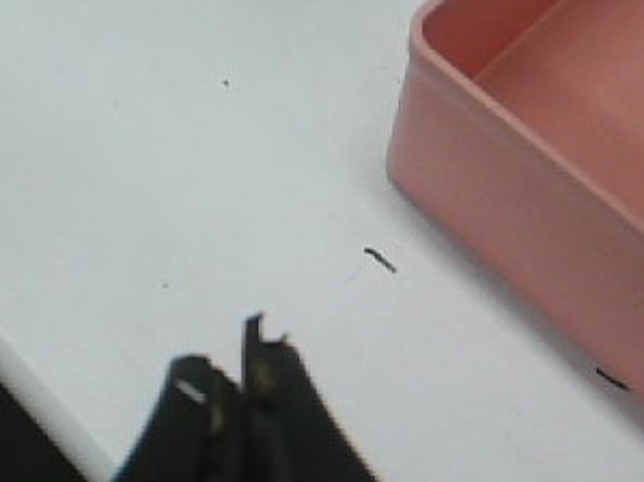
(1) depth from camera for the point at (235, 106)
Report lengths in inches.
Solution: approx. 17.8 in
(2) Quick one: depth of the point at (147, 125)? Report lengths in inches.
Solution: approx. 17.4 in
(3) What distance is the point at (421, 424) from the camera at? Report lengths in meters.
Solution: approx. 0.408 m
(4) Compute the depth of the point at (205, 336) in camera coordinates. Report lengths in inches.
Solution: approx. 16.1 in
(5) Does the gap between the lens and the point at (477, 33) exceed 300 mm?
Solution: yes
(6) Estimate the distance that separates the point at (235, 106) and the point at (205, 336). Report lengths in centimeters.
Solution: approx. 10.4 cm
